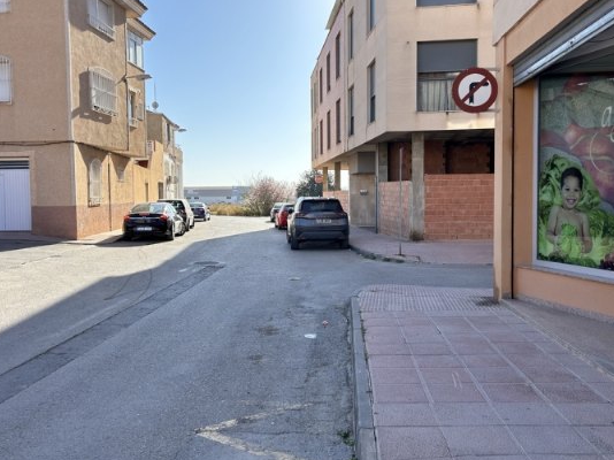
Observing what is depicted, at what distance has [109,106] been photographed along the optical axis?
71.5ft

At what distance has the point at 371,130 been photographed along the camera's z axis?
19.7 m

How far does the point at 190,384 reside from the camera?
504 centimetres

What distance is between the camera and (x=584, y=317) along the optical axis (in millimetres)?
6598

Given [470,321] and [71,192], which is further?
[71,192]

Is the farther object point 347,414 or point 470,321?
point 470,321

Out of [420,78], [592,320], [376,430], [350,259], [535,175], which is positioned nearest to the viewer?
[376,430]

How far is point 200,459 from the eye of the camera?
3629 mm

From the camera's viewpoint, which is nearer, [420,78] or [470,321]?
[470,321]

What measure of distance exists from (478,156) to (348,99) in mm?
7338

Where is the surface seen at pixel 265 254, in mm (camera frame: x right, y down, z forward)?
(-1224, 718, 15893)

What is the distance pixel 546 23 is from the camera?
6.15 meters

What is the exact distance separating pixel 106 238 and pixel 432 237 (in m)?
11.5

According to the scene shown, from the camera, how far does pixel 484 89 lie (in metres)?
7.62

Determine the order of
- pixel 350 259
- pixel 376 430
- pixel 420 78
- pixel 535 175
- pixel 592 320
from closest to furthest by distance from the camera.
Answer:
pixel 376 430, pixel 592 320, pixel 535 175, pixel 350 259, pixel 420 78

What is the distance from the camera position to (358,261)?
14.0 m

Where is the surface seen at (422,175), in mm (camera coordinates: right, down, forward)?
(3732, -1767, 17555)

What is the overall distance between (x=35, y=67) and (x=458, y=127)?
564 inches

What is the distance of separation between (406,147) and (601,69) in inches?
565

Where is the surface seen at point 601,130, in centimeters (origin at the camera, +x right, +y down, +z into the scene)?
(372, -126, 685)

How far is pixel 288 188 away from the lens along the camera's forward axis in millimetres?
58240

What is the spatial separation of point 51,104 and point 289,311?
1459cm

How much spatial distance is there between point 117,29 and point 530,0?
20.4 m
